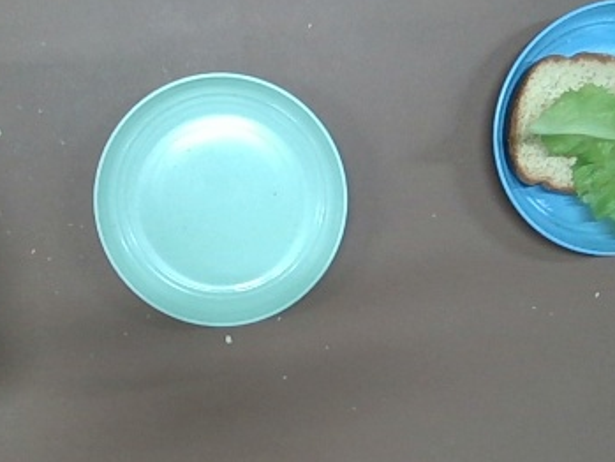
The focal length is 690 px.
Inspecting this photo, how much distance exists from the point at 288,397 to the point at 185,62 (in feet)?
0.956

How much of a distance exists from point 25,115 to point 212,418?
0.296 m

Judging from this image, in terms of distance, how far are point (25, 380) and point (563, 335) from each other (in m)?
0.460

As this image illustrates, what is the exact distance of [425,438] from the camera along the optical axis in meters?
0.602

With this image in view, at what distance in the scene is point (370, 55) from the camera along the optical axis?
1.821ft

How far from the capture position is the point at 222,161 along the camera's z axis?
544 mm

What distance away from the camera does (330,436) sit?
59.3cm

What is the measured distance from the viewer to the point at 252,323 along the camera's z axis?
0.571 meters

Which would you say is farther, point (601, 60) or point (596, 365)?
point (596, 365)

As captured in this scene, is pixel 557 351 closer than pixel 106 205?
No

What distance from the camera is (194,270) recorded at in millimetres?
552

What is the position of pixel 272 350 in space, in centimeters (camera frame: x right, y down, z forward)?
(-3.1, 10.1, 57.7)

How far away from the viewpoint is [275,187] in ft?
1.807

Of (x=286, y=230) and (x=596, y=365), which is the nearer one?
(x=286, y=230)

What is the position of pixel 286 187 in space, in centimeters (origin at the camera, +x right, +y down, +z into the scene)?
(-1.8, -3.4, 55.1)

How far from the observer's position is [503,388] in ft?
1.982

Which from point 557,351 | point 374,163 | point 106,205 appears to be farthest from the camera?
point 557,351

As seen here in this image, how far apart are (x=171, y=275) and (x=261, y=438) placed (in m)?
0.164

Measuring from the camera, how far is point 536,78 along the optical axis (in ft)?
1.804

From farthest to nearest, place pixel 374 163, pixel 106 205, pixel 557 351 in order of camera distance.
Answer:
pixel 557 351, pixel 374 163, pixel 106 205

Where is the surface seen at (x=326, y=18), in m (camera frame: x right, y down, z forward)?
(0.014, -0.168, 0.547)

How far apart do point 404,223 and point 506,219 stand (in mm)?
85

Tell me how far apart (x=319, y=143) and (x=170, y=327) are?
195mm
